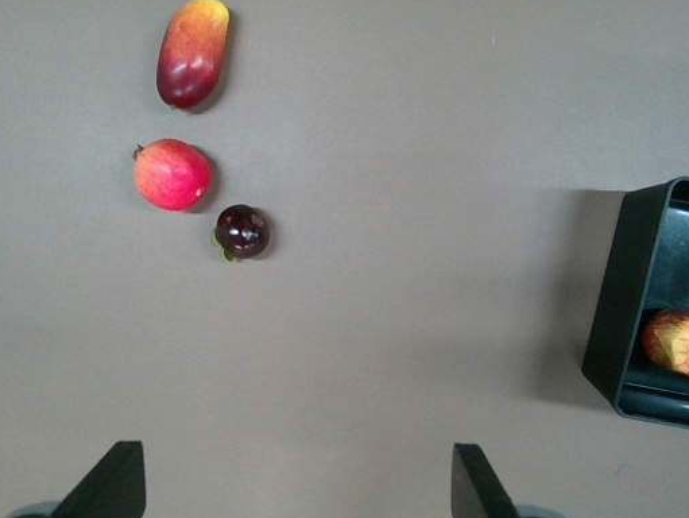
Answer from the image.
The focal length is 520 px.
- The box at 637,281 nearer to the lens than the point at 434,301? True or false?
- true
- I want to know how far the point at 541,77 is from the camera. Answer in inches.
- around 23.4 in
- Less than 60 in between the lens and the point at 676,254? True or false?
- true
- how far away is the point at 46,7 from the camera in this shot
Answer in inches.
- around 23.6 in
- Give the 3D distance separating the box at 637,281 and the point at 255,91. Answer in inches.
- around 18.0 in
